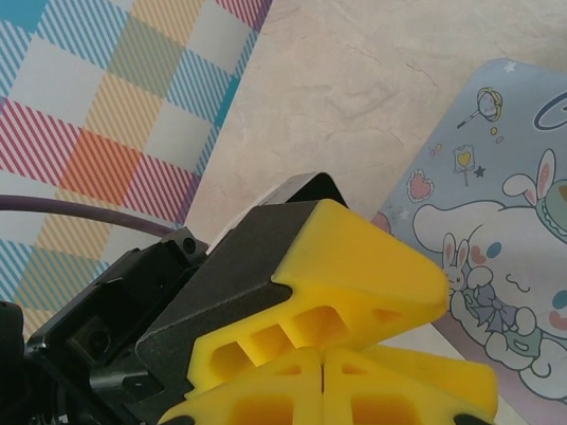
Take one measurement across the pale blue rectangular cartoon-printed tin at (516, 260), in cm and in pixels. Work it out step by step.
Real size ≈ 16.0 cm
Edges: (516, 62), (516, 409)
Apparent size = 409 - 62 = 347 px
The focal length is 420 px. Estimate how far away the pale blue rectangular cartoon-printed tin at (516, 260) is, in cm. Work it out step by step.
Depth = focal length * real size / apparent size = 420 * 16.0 / 347 = 19.4 cm
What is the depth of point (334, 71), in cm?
45.6
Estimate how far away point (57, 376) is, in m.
0.110
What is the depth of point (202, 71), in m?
0.666
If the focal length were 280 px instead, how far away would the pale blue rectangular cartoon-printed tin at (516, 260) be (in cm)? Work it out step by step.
Depth = focal length * real size / apparent size = 280 * 16.0 / 347 = 12.9 cm
